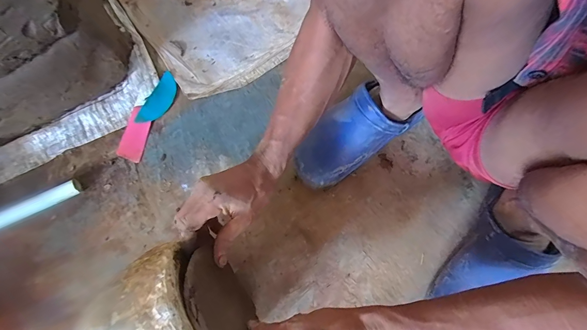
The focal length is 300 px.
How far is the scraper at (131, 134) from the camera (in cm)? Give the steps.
Edges: (141, 106), (121, 157)
Physical size ≈ 9.9 cm
Apparent size = √((141 - 121)² + (157 - 106)²) = 55 px
Distance from the camera = focal length × physical size / apparent size = 300 × 9.9 / 55 = 54.0 cm
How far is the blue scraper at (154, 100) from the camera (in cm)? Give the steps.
Edges: (171, 73), (136, 122)
Physical size ≈ 11.3 cm
Apparent size = √((171 - 136)² + (122 - 73)²) = 60 px
Distance from the camera = focal length × physical size / apparent size = 300 × 11.3 / 60 = 56.5 cm
